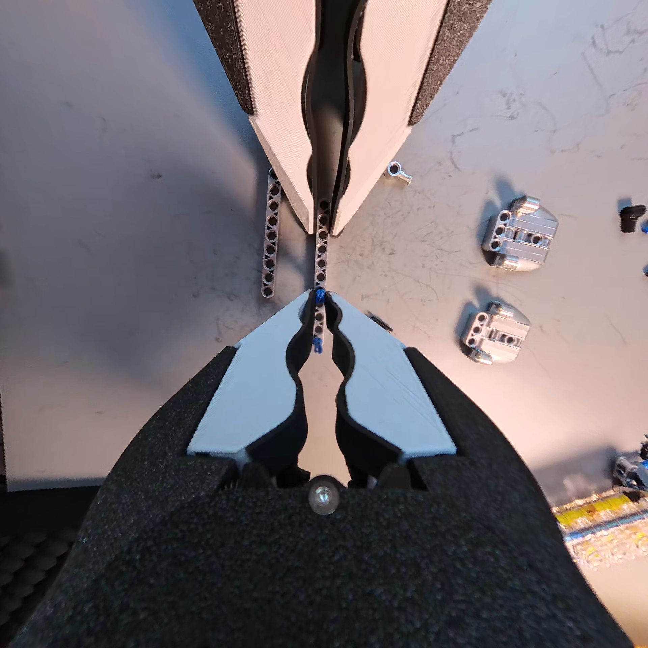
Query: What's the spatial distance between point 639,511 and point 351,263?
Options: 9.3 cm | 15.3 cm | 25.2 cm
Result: 25.2 cm
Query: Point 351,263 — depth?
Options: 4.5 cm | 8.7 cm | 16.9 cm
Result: 16.9 cm
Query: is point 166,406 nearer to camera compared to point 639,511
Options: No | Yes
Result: Yes
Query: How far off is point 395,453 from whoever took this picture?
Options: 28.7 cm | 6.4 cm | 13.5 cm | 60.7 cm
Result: 6.4 cm
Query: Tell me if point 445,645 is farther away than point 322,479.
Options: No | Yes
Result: No
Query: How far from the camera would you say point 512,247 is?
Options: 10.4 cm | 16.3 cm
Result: 16.3 cm
